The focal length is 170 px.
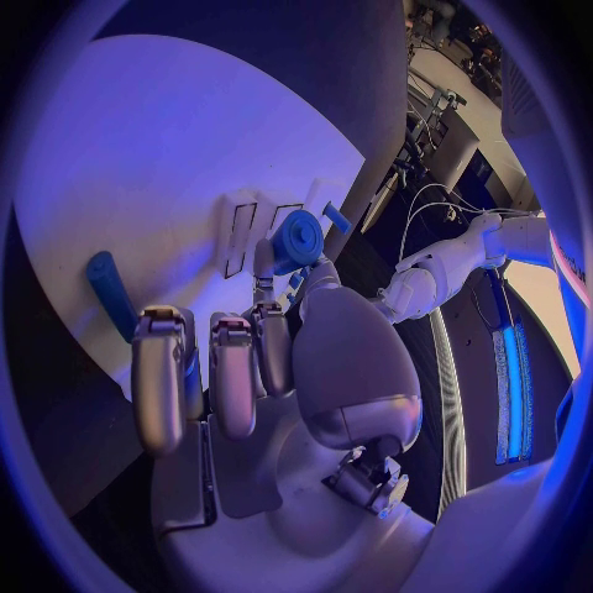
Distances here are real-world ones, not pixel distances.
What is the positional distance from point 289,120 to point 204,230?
0.09 m

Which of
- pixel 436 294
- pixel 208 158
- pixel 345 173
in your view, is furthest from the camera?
pixel 436 294

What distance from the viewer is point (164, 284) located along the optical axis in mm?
94

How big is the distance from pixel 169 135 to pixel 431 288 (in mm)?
406

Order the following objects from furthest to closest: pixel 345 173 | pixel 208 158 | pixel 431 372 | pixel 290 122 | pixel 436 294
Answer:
pixel 431 372 > pixel 436 294 > pixel 345 173 > pixel 290 122 > pixel 208 158

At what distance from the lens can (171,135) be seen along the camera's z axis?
1.92 inches

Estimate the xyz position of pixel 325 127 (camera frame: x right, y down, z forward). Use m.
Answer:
(0.032, -0.129, 0.126)

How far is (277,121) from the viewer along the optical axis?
0.09 m

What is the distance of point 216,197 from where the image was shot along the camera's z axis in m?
0.09

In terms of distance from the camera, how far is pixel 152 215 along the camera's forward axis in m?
0.06

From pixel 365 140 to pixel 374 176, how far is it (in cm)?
23.6

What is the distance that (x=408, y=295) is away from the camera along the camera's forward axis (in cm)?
27.3

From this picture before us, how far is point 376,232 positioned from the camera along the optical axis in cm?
250.7

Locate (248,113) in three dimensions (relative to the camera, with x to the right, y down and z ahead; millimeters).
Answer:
(-24, -83, 71)

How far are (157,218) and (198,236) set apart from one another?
0.105 feet

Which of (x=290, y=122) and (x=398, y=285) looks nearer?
(x=290, y=122)

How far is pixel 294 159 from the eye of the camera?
12.5 centimetres

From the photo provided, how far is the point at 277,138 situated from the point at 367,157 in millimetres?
262

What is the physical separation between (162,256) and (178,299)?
0.129ft

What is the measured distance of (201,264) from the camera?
11.5cm

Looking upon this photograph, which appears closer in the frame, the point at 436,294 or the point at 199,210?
the point at 199,210

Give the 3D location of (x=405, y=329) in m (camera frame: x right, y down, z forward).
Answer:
(1.397, 0.325, 1.740)

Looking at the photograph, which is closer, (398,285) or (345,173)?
(345,173)
